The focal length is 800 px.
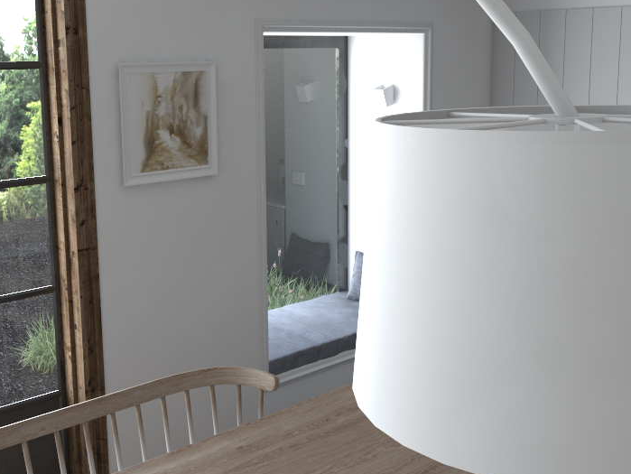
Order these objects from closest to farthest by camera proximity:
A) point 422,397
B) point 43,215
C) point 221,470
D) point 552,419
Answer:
1. point 552,419
2. point 422,397
3. point 221,470
4. point 43,215

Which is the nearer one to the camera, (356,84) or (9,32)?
(9,32)

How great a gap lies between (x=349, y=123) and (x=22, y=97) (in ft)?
6.96

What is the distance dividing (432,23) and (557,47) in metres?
0.67

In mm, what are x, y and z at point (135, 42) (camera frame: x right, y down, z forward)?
(-691, -744, 3011)

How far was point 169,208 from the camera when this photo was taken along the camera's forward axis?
3241 mm

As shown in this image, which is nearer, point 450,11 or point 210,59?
point 210,59

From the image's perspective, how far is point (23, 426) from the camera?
6.86 feet

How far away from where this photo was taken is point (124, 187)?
3092mm

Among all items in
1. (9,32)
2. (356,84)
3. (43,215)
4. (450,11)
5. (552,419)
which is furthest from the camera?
(356,84)

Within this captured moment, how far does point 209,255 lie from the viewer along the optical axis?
11.2 feet

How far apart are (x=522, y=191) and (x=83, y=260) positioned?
2609 mm

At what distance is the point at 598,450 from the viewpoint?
65 cm

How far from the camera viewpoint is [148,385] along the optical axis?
232cm

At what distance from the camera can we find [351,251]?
4.76m

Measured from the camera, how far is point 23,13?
2854mm

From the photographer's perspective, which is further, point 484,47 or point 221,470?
point 484,47

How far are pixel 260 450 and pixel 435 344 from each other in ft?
4.75

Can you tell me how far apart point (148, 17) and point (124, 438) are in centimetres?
169

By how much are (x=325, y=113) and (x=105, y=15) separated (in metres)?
1.79

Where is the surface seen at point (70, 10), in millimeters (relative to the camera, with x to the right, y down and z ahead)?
(-884, -816, 2818)

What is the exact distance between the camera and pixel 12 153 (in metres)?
2.93

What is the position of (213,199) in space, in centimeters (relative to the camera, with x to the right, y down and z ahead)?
(-43, -16, 337)
